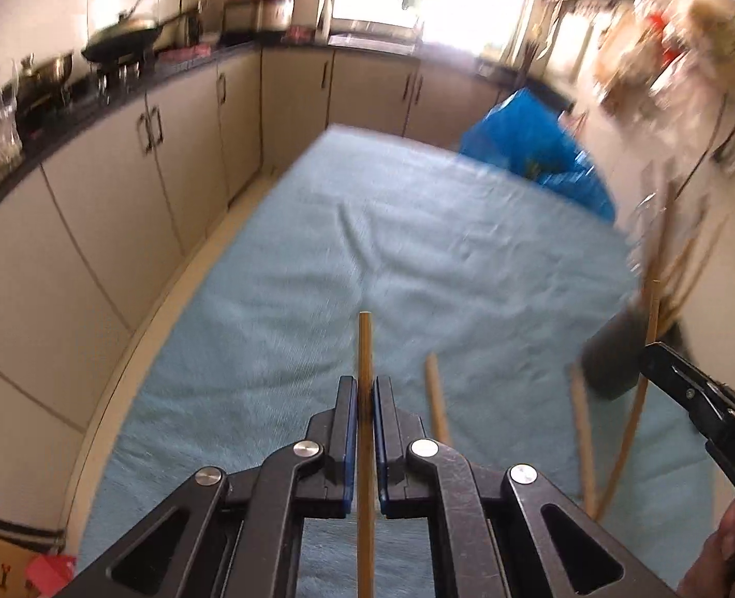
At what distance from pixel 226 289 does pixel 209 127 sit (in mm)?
1106

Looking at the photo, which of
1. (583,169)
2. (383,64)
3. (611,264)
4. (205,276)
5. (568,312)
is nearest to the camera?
(205,276)

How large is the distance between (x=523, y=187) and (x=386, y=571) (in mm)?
571

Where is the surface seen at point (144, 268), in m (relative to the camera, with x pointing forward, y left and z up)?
(0.886, 0.756, 0.108)

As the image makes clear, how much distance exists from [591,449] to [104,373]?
3.843ft

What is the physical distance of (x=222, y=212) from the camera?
135.5 centimetres

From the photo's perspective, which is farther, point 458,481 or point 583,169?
point 583,169

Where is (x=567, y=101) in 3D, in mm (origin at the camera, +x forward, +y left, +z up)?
(1038, -922, 913)

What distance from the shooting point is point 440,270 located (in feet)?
1.051

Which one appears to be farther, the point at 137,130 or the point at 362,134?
the point at 137,130

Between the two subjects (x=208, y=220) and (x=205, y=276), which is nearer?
(x=205, y=276)

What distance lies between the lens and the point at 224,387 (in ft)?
0.680

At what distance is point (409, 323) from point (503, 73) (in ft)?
5.914

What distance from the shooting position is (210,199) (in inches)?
47.62

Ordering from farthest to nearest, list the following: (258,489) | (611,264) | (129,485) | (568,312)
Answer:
1. (611,264)
2. (568,312)
3. (129,485)
4. (258,489)

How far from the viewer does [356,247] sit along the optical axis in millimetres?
320

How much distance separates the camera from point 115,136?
56.1 centimetres

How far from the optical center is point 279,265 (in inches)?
11.35

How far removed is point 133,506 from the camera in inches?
5.35

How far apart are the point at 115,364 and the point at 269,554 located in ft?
3.665

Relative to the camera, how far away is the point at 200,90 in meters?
0.834

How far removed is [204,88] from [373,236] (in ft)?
3.449

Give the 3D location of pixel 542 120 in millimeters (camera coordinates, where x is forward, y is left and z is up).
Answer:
(619, -440, 447)
